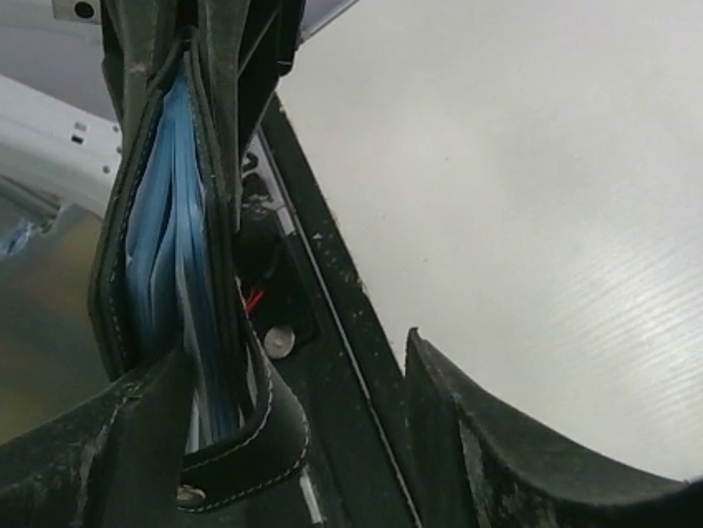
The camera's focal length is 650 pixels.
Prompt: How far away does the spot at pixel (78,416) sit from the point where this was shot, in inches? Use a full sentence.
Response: In this image, the depth of the spot at pixel (78,416) is roughly 3.8 inches.

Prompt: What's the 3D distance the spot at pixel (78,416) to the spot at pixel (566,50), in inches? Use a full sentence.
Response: The straight-line distance between the spot at pixel (78,416) and the spot at pixel (566,50) is 20.5 inches.

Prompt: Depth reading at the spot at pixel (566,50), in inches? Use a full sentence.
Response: The camera is separated from the spot at pixel (566,50) by 20.8 inches.

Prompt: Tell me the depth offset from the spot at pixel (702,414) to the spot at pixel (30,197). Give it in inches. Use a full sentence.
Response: The difference in camera distance, the spot at pixel (30,197) minus the spot at pixel (702,414), is 15.6 inches.

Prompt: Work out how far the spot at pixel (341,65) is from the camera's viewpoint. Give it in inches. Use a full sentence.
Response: Looking through the camera, the spot at pixel (341,65) is about 25.7 inches away.

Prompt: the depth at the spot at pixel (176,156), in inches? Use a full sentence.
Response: The scene depth at the spot at pixel (176,156) is 5.1 inches.

